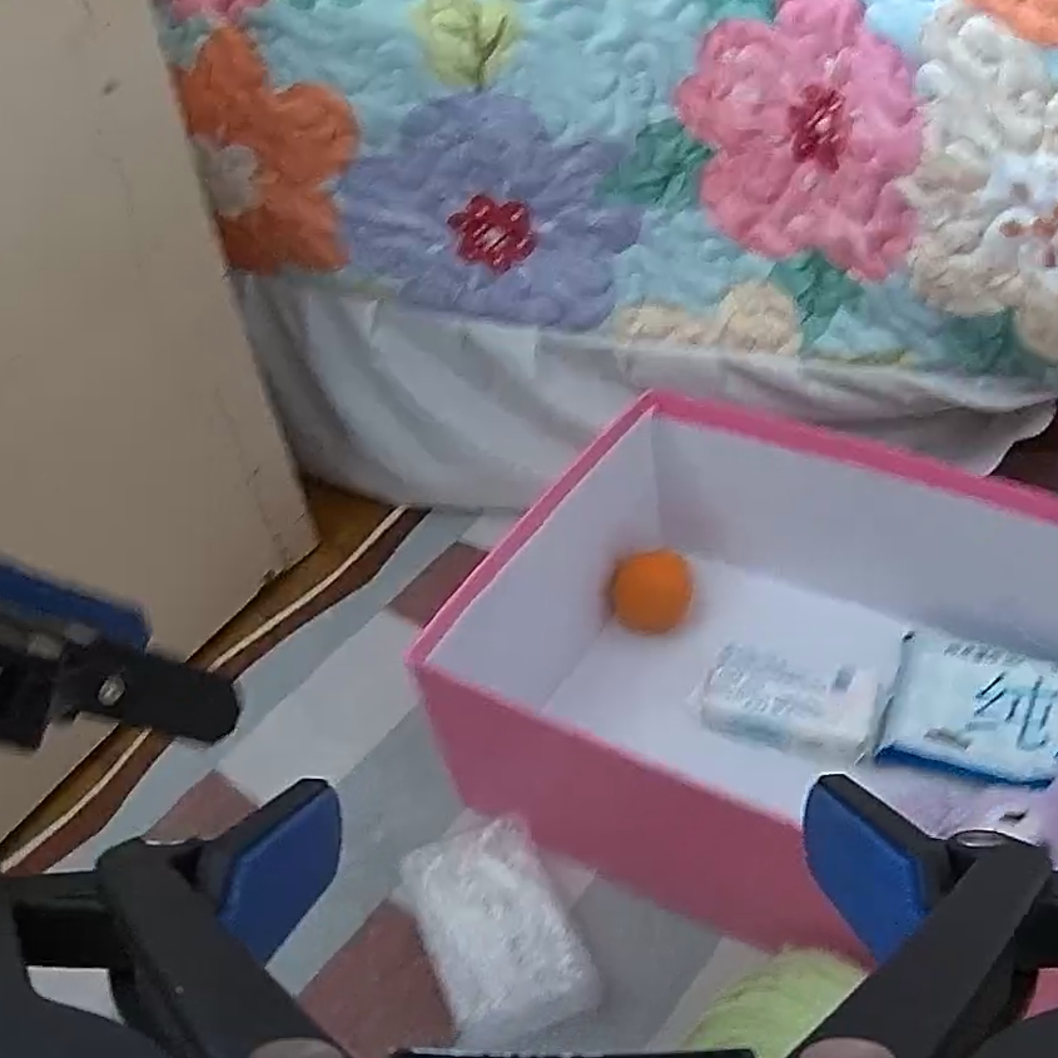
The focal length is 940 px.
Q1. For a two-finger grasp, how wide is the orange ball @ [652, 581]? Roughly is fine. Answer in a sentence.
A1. It's about 43 millimeters across.

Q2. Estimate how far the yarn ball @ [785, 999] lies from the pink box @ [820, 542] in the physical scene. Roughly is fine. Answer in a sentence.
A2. They're about 258 millimeters apart.

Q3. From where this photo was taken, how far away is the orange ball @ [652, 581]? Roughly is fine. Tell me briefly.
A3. Approximately 482 millimeters.

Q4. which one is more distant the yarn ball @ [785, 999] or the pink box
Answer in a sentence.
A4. The pink box, it's more distant.

